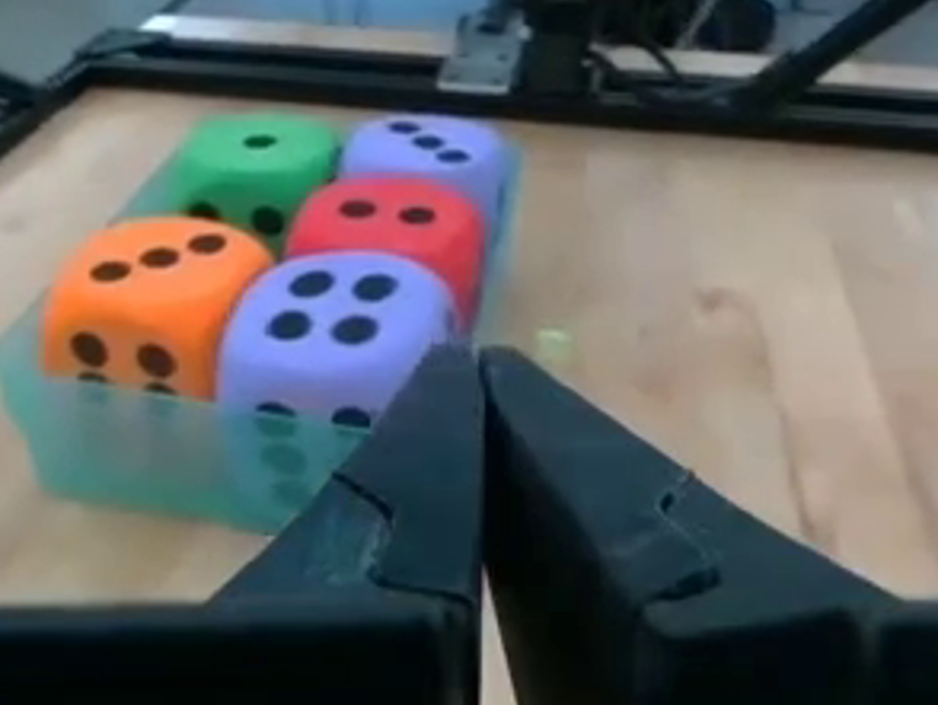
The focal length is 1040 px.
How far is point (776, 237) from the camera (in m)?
0.605
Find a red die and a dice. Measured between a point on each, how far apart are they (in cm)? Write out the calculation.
Red die: at (409, 218), depth ~ 46.8 cm
Dice: at (154, 282), depth ~ 41.2 cm
Gap across the image ~ 10.6 cm
Depth gap = 46.8 - 41.2 = 5.6 cm
Total distance = sqrt(gap across the image**2 + depth gap**2) = sqrt(10.6**2 + 5.6**2) = 12.0 cm
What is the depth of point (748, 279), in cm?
56.6
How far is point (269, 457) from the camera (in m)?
0.372
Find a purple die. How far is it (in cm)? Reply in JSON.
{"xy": [346, 314], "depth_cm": 37.9}
